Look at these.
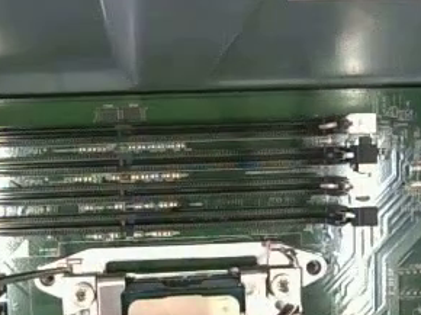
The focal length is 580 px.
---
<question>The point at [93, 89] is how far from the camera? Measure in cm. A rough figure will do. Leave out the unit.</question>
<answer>19</answer>
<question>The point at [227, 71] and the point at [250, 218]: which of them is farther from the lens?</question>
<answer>point at [250, 218]</answer>
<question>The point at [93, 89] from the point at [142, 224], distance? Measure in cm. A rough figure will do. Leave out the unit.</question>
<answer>5</answer>
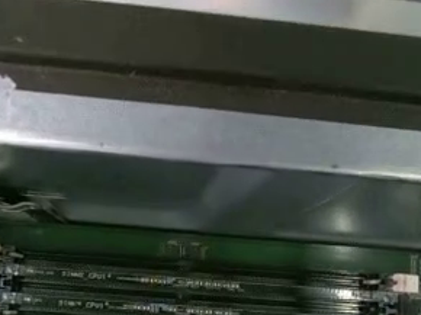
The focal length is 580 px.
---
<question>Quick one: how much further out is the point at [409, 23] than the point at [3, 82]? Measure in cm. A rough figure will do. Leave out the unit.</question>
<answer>21</answer>
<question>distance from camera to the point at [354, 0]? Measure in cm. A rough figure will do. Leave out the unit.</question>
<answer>28</answer>
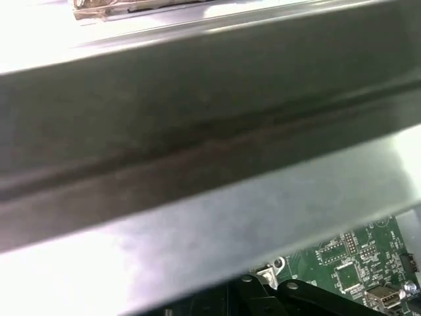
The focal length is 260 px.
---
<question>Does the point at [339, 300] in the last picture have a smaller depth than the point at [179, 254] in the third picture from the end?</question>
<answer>yes</answer>
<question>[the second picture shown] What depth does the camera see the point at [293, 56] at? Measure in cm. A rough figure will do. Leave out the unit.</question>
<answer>7</answer>
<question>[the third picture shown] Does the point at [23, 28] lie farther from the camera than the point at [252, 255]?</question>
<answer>yes</answer>
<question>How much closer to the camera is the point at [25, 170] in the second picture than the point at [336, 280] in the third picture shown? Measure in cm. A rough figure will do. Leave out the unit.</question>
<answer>3</answer>
